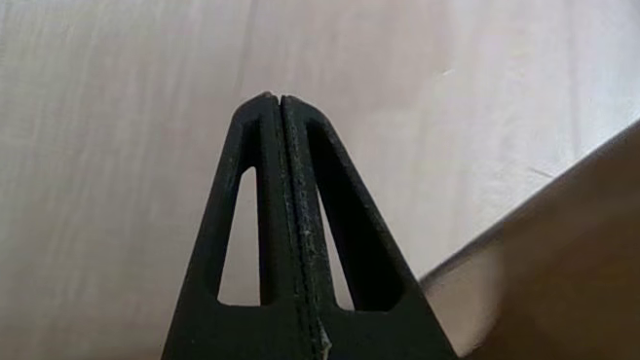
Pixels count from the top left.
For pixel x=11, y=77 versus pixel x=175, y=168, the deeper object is pixel x=175, y=168.
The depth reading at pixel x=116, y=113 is 12 in.
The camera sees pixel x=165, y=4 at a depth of 12 in.
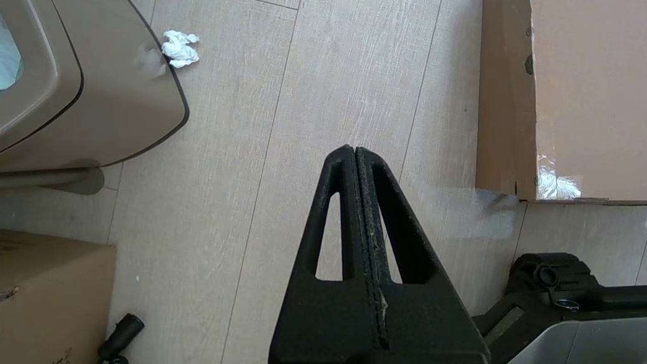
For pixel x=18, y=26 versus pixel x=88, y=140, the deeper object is pixel x=88, y=140.
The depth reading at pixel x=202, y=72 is 26 in.
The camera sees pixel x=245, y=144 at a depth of 26 in.
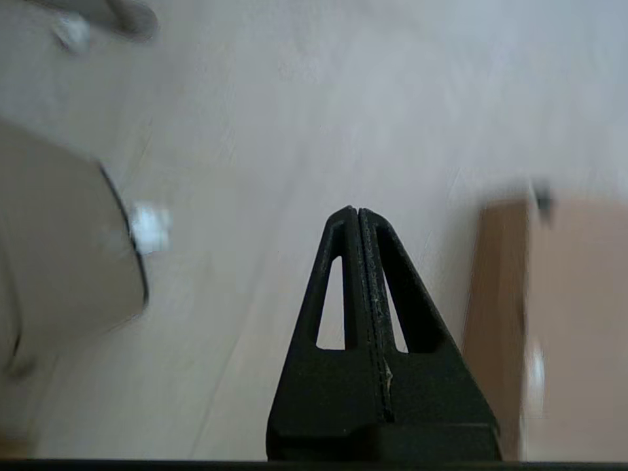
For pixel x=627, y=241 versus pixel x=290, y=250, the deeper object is pixel x=290, y=250.
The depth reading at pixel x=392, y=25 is 24 in.
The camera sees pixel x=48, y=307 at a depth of 14 in.
